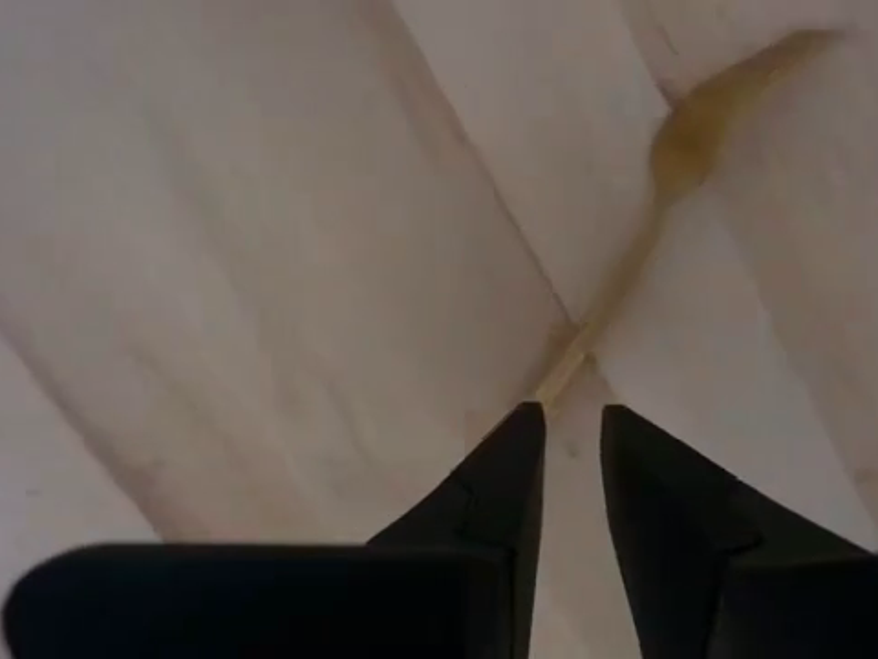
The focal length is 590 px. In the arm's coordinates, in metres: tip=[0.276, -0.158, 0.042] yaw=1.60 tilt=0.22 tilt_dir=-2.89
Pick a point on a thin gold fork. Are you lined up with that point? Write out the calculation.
Thin gold fork: at (670, 204)
Spot straight below the gripper: (574, 376)
Offset right in the picture ≈ 0.025 m
Offset up in the picture ≈ 0.046 m
Picture right, in the arm's axes = (cos(yaw), sin(yaw)) = (cos(1.60), sin(1.60)) = (-0.029, 1.000)
Picture up, in the arm's axes = (-sin(yaw), cos(yaw)) = (-1.000, -0.029)
Move = offset right * picture right + offset up * picture up = 0.025 * (-0.029, 1.000) + 0.046 * (-1.000, -0.029) = (-0.047, 0.024) m
Target = tip + move = (0.276, -0.158) + (-0.047, 0.024) = (0.229, -0.134) m
Distance to move = sqrt((-0.047)^2 + 0.024^2) = 0.053 m
Lined up (within 0.02 m)? 0.053 >= 0.02, so no
